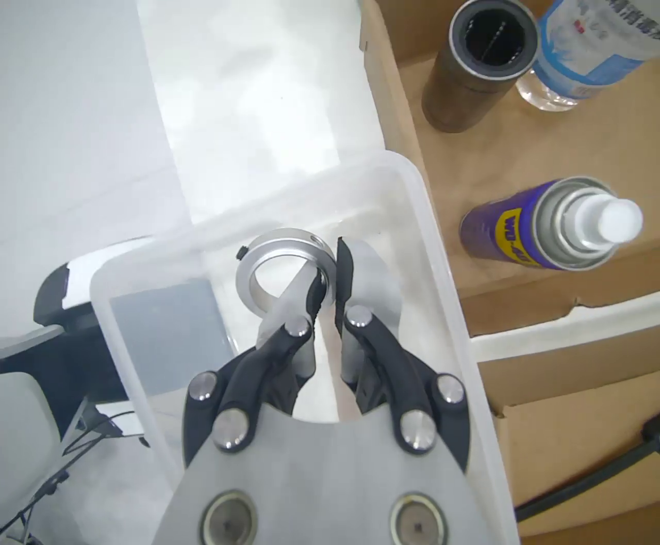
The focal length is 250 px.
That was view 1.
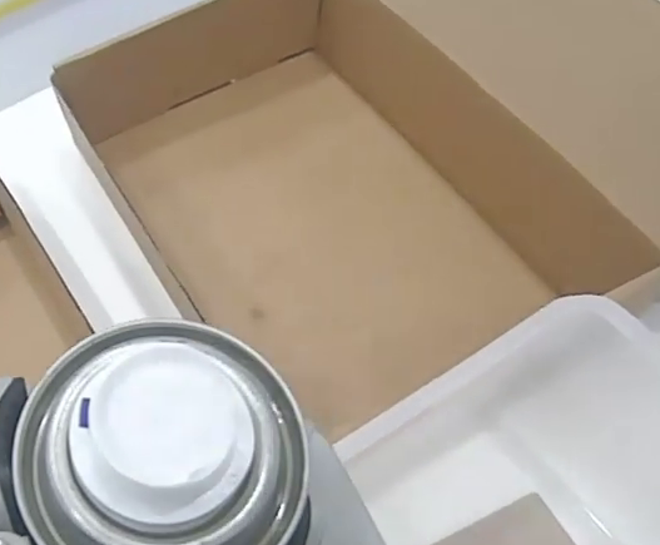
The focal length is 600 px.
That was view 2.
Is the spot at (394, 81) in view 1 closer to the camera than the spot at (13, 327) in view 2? Yes.
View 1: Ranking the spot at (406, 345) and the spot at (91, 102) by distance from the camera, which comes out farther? The spot at (91, 102).
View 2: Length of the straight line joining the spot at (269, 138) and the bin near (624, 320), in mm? 276 mm.
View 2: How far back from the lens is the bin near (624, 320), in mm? 280 mm.
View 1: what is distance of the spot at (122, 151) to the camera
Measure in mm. 1017 mm.
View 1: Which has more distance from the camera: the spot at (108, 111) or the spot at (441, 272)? The spot at (108, 111).
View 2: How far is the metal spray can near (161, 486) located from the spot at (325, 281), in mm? 319 mm.
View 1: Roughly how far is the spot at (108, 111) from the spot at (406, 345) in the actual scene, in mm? 1544 mm.
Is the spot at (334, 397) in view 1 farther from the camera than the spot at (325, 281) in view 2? No.
